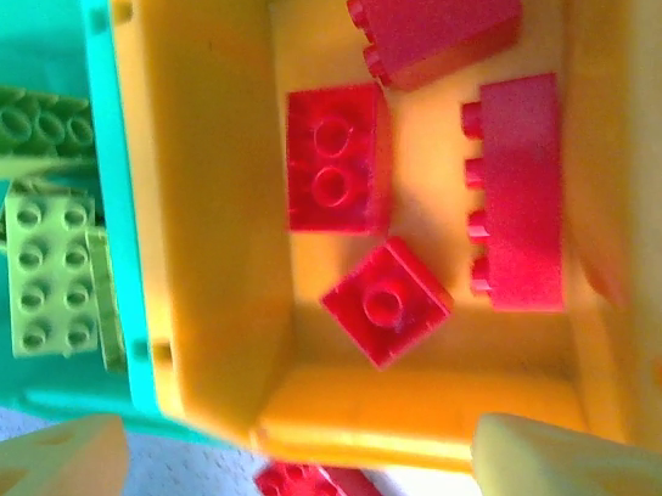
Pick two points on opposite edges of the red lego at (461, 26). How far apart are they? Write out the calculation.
True size ≈ 4.6 cm
Edges: (358, 26), (520, 26)
Size in the image = 520 - 358 = 162 px
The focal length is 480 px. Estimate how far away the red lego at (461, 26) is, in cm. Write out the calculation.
Distance = focal length × true size / size in the image = 480 × 4.6 / 162 = 13.6 cm
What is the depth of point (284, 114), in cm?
18.3
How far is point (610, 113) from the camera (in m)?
0.098
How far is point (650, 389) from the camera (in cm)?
8.7
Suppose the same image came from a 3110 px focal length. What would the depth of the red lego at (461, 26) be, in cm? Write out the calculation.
Distance = focal length × true size / size in the image = 3110 × 4.6 / 162 = 88.3 cm
